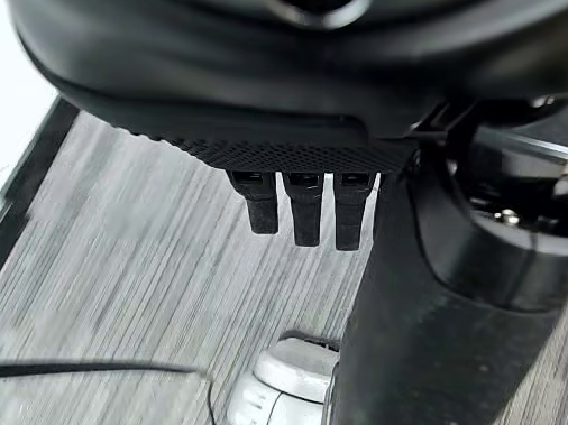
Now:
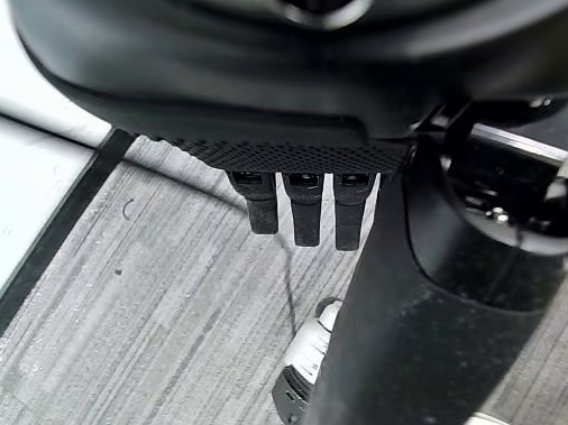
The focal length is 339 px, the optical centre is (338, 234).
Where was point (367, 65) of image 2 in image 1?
on the gripper
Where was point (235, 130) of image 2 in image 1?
on the gripper
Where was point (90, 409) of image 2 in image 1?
out of view
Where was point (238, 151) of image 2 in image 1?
on the gripper
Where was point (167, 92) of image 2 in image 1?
on the gripper
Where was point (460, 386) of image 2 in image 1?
on the gripper
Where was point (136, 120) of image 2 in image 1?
on the gripper
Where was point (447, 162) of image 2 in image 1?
on the gripper
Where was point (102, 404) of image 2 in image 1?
out of view
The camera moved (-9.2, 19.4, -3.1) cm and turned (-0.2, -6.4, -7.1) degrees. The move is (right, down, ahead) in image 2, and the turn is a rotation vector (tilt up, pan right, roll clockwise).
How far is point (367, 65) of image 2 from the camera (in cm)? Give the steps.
Same point in image 1: it moves with the camera, so can't triangulate
Depth ≈ 5.0 cm
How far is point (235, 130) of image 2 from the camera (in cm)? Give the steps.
Same point in image 1: it moves with the camera, so can't triangulate
Depth ≈ 6.2 cm
